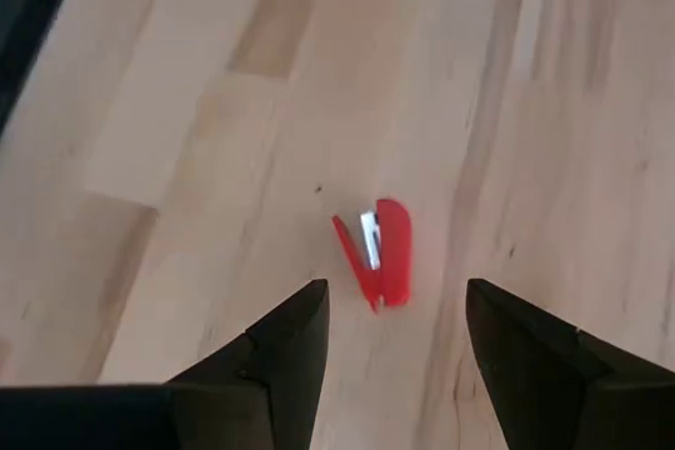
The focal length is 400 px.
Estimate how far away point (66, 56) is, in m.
0.21
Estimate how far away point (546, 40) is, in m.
0.18
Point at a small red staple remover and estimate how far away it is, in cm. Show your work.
Location: (384, 279)
Edges: (368, 211), (402, 304)
Size in pixels = sqrt((402 - 368)^2 + (304 - 211)^2) = 99 px
Actual size ≈ 3.8 cm
Depth = focal length * actual size / size in pixels = 400 * 3.8 / 99 = 15.4 cm
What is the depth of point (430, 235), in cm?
16.4
